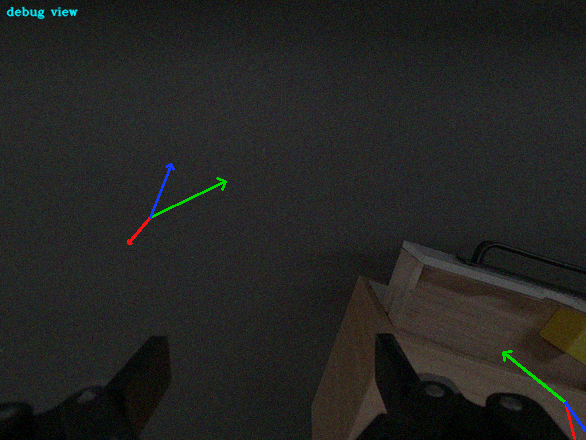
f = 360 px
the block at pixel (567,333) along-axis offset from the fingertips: 25.6 cm.
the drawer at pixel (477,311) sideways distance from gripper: Right 24.3 cm.
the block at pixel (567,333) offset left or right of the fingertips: Right 33.9 cm.
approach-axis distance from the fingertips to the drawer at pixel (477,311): 28.3 cm.
